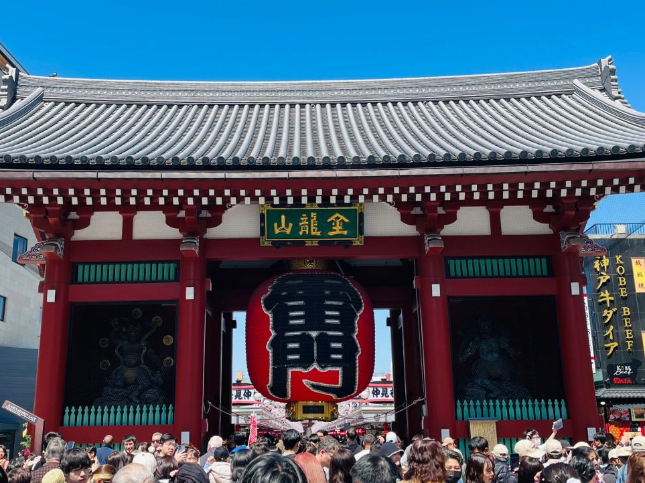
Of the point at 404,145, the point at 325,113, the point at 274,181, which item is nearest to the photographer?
the point at 274,181

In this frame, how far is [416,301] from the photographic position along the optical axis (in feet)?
50.5

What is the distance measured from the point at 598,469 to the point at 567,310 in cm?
520

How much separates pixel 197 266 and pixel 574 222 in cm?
788

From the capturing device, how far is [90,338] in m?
13.6

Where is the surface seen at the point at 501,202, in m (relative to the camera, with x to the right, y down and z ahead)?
(3.70, -0.81, 13.57)

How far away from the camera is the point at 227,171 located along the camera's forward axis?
12193 mm

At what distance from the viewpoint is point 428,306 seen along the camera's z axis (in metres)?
13.3

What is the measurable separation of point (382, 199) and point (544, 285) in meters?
3.93

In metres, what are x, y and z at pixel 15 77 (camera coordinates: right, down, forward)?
(-8.30, -4.43, 17.26)

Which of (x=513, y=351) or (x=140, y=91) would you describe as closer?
(x=513, y=351)

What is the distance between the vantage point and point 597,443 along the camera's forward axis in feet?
39.3

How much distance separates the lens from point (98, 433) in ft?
41.5

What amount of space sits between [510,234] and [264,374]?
598 cm

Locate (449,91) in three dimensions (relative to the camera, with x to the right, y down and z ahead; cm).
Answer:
(373, -444, 1922)

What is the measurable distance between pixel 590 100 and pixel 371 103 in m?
6.00

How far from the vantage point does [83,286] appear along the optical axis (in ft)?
43.9

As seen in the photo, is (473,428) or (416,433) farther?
(416,433)

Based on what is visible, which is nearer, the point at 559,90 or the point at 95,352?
the point at 95,352

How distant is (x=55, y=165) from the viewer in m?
11.8

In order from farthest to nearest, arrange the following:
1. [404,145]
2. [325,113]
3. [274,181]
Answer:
[325,113] > [404,145] > [274,181]

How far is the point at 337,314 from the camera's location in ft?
42.7

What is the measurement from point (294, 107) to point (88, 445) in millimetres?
10839
